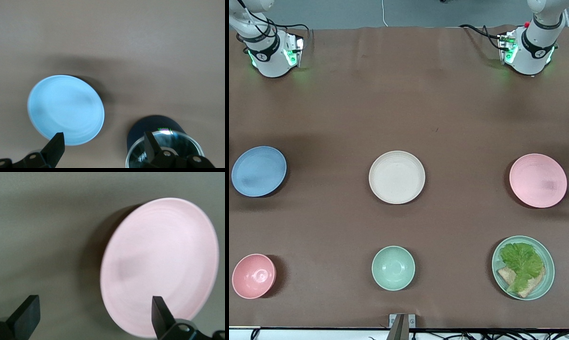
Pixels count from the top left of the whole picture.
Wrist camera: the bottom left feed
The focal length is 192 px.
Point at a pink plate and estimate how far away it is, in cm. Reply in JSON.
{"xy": [160, 265], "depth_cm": 29.3}
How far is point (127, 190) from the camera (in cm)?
25.6
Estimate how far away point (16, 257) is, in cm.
21.8
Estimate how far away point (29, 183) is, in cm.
21.0
